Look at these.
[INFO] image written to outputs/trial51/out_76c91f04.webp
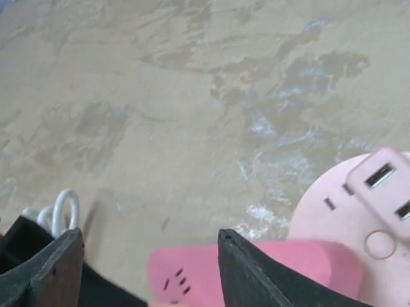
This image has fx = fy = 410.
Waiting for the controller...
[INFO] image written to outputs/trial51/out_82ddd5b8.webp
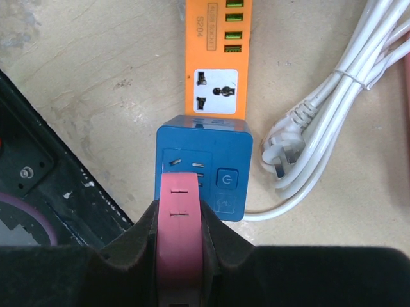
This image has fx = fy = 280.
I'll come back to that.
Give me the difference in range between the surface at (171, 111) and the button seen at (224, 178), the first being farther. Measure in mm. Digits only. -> 88
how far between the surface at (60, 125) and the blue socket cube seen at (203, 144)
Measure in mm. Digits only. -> 187
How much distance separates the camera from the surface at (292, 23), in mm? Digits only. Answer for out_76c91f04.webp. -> 367
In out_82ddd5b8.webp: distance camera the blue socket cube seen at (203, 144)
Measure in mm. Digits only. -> 169
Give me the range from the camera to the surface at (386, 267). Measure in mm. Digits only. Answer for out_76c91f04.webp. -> 213
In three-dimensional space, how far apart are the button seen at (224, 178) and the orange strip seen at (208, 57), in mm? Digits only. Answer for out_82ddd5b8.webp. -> 99
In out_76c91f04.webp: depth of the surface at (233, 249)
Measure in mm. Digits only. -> 124
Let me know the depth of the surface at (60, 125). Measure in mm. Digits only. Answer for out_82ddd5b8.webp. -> 278
